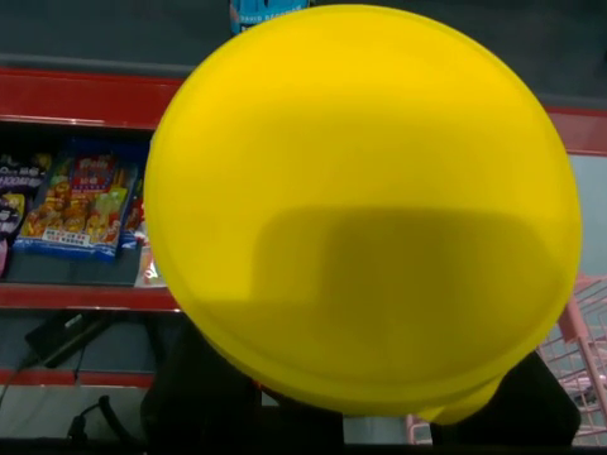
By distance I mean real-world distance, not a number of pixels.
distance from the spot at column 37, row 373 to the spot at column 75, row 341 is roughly 114 millimeters
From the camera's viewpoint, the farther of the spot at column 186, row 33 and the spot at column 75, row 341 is the spot at column 75, row 341.
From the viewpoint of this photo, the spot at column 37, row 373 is 978 millimeters away.
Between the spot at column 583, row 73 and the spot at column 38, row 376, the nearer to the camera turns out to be the spot at column 583, row 73.
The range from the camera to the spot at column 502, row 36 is 402 millimeters.
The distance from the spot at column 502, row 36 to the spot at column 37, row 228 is 711 millimeters.
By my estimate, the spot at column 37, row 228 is 681 millimeters from the camera.
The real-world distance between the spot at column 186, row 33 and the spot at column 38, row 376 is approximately 964 millimeters.
